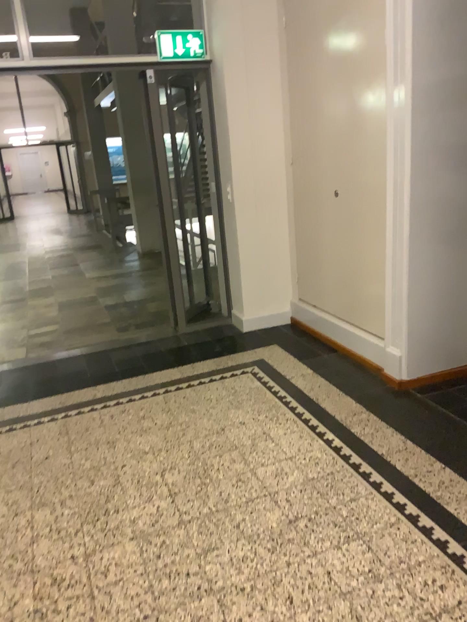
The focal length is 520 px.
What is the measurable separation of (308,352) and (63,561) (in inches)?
90.7

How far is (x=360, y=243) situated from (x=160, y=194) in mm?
1683

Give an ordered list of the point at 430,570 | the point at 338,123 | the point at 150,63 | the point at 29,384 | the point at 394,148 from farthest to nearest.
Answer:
the point at 150,63 > the point at 29,384 > the point at 338,123 > the point at 394,148 > the point at 430,570

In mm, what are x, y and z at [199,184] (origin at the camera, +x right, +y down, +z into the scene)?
(-312, -1132, 4895)

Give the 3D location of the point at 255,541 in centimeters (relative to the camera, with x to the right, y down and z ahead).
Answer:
(9, 93, 203)

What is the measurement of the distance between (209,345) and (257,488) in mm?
1929

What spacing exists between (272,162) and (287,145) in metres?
0.18

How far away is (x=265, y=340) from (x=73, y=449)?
1.86 meters

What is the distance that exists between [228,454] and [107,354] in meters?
1.82

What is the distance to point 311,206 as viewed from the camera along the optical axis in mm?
3920

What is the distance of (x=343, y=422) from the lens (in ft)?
9.28

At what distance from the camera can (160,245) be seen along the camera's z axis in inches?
172

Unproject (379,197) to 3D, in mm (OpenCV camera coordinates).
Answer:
(868, -635, 3057)

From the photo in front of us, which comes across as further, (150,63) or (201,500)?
(150,63)

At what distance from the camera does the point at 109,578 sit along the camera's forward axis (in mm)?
1917

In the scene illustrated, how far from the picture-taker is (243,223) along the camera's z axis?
416 centimetres

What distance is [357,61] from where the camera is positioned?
120 inches

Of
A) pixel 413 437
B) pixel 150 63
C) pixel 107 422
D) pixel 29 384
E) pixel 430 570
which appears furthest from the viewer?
pixel 150 63

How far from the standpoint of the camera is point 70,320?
494 centimetres

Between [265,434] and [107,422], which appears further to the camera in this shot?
[107,422]

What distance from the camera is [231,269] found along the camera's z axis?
4309 millimetres

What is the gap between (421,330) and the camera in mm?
3064

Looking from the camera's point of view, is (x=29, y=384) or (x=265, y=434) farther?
(x=29, y=384)
